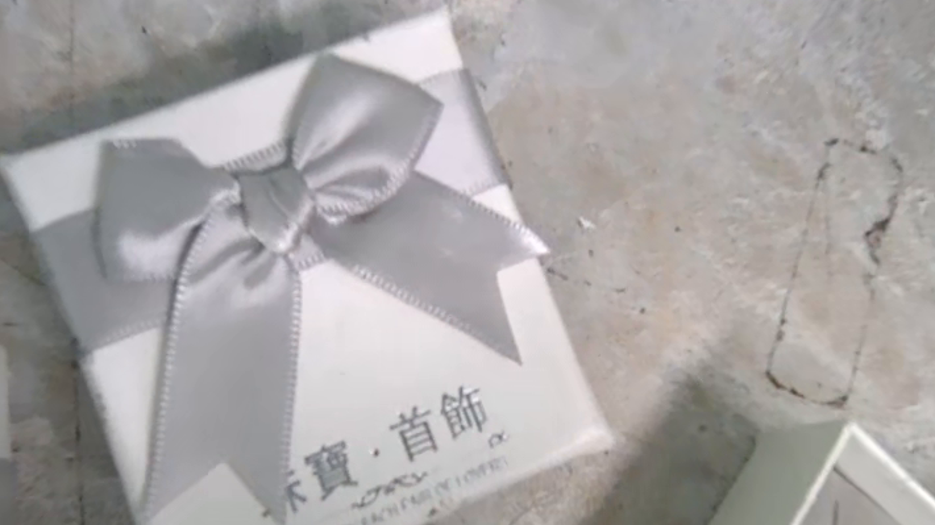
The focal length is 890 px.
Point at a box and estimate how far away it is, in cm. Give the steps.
Pixel: (419, 419)
Edges: (95, 401), (530, 250)
Apparent size = √((530 - 95)² + (401 - 250)²) = 460 px
True size ≈ 6.8 cm
Distance = focal length · true size / apparent size = 890 · 6.8 / 460 = 13.2 cm
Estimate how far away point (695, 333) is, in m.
0.18
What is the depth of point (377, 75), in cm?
13.8
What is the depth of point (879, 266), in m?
0.19
